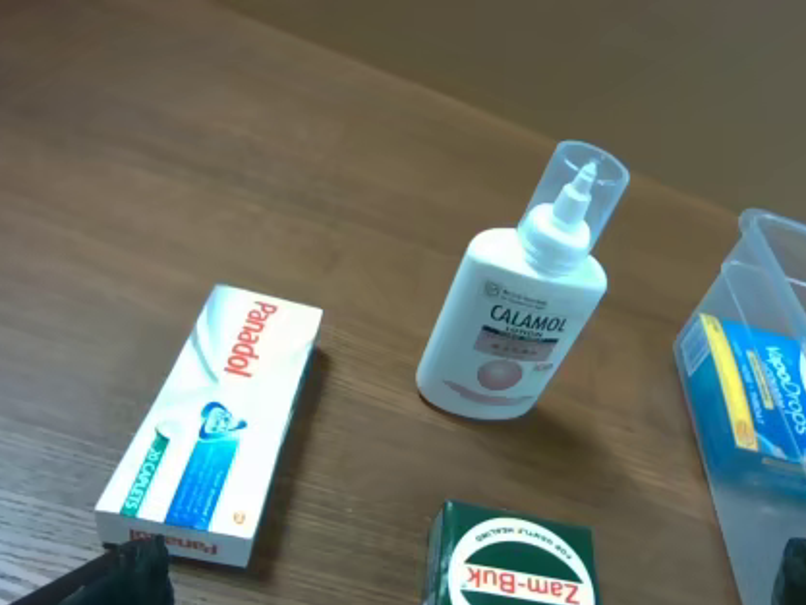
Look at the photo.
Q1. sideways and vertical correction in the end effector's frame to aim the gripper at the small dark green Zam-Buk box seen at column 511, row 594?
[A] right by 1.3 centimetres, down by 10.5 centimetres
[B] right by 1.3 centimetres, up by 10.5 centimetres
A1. [A] right by 1.3 centimetres, down by 10.5 centimetres

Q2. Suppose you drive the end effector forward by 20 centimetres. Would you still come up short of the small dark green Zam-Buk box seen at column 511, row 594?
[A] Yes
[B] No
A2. [B] No

